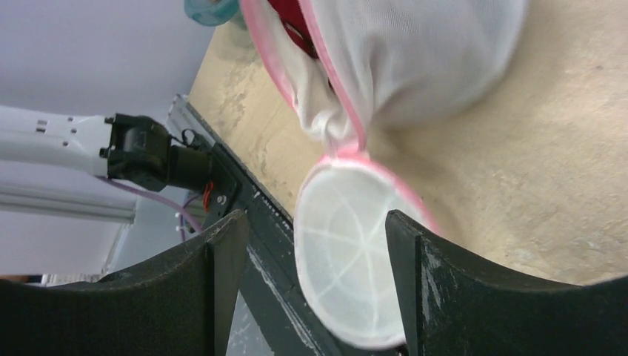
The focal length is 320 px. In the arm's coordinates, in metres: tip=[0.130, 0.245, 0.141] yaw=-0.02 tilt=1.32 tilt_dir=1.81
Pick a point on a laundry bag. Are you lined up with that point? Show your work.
Laundry bag: pixel (386, 62)
Where the gripper would land if lowered vertically: (444, 242)
Offset right in the image: about 0.015 m (measured in the arm's xy plane; from this camera angle, the point appears left of the landing spot)
Offset up in the image: about 0.103 m
Image right, in the arm's axes = (cos(yaw), sin(yaw)) = (cos(-0.02), sin(-0.02)) = (1.000, -0.020)
Image up, in the arm's axes = (-sin(yaw), cos(yaw)) = (0.020, 1.000)
Move = offset right * image right + offset up * image up = 0.015 * (1.000, -0.020) + 0.103 * (0.020, 1.000) = (0.017, 0.103) m
Target = tip + move = (0.130, 0.245) + (0.017, 0.103) = (0.147, 0.348) m
Distance to move = sqrt(0.017^2 + 0.103^2) = 0.104 m
Lined up (within 0.02 m)? 0.104 >= 0.02, so no
